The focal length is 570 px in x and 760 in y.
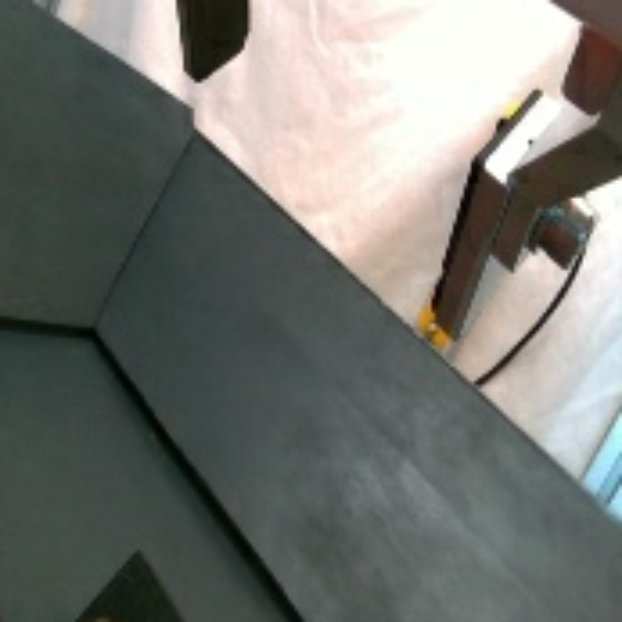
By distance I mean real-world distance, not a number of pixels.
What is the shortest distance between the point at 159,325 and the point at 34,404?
0.130 m

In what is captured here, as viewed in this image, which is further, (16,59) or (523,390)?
(523,390)

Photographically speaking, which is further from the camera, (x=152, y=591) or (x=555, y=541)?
(x=555, y=541)

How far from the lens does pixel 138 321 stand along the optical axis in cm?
48.4

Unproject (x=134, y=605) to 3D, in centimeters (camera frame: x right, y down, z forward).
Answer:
(-8.3, 10.3, 26.4)

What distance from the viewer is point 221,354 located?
470 mm

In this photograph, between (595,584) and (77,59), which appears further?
(77,59)

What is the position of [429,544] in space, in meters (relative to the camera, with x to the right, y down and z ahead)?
(0.081, 0.121, 0.398)

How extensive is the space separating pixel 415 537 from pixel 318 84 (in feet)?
1.511

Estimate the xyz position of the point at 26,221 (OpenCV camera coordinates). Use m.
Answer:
(-0.223, -0.053, 0.428)

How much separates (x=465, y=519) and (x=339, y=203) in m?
0.337

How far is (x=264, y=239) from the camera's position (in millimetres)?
537

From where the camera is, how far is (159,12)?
2.663ft

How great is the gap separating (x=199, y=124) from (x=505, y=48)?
15.77 inches

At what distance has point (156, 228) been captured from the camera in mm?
540

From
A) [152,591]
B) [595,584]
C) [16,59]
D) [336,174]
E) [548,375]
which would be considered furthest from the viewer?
[336,174]

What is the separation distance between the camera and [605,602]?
38.4cm

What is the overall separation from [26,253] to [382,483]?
302mm

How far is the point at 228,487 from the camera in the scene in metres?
0.411

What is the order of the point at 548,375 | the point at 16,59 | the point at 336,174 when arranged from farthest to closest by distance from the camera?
the point at 336,174, the point at 548,375, the point at 16,59

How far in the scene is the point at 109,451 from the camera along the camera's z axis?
0.389 metres

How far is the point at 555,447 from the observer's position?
0.522 meters

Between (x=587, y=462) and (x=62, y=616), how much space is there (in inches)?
17.00
